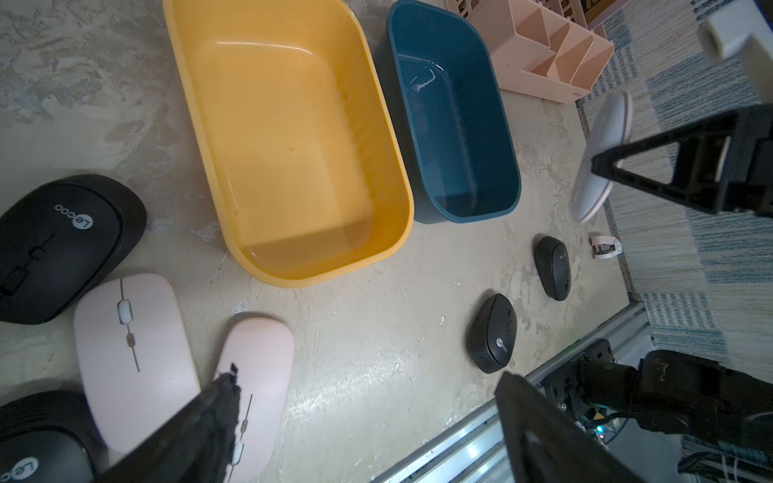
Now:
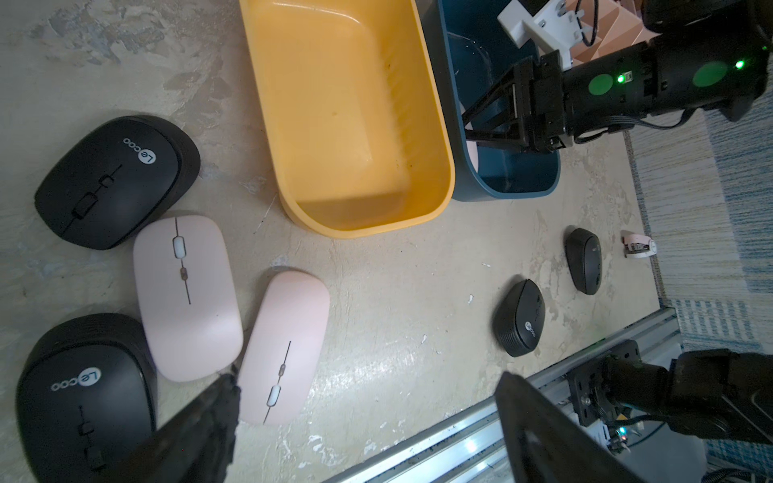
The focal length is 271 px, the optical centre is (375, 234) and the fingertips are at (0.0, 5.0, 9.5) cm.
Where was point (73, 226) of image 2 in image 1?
[4, 303]
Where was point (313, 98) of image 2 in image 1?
[267, 135]
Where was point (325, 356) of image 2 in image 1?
[293, 401]
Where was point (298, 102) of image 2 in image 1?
[252, 141]
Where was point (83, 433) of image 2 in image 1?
out of view
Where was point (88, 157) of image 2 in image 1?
[15, 230]
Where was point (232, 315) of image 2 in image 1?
[187, 375]
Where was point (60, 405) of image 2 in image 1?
out of view
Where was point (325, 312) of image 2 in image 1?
[290, 356]
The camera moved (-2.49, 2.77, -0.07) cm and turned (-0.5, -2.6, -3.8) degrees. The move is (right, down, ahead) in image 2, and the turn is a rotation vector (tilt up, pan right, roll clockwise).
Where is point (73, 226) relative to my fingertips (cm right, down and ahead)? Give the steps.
Same point in image 1: (4, 303)
Lens distortion: small, but non-square pixels can throw off triangulation
Depth: about 16.9 cm
Right of the camera = (x - centre x) * depth / focal length = (73 - 375) * 16.9 / 271 = -18.8 cm
Down from the camera = (y - centre y) * depth / focal length = (226 - 234) * 16.9 / 271 = -0.5 cm
From the fingertips = (right, down, depth) - fingertips = (-18.8, -0.5, 16.9) - (0.0, 5.0, 9.5) = (-18.8, -5.5, 7.4) cm
Would the fingertips close on that exact spot? no
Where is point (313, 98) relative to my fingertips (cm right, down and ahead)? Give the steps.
Same point in image 1: (267, 135)
Lens distortion: small
With the camera's turn undone = (267, 135) rotated by (0.5, 2.6, 3.8) degrees = (287, 127)
Shift in y = 127 - 98 = 29 px
Pixels from centre = 127 - 234 = -107 px
Depth = (focal length * move down - pixels from centre * move ahead) / shift = (271 * 2.77 - (-107) * (-0.07)) / 29 = (750.67 - 7.49) / 29 = 743.18 / 29 = 25.6 cm
Right of the camera: about -5.9 cm
Down from the camera: about -12.1 cm
From the fingertips = (right, down, depth) - fingertips = (-5.9, -12.1, 25.6) - (0.0, 5.0, 9.5) = (-5.9, -17.1, 16.1) cm
Would the fingertips close on that exact spot? no
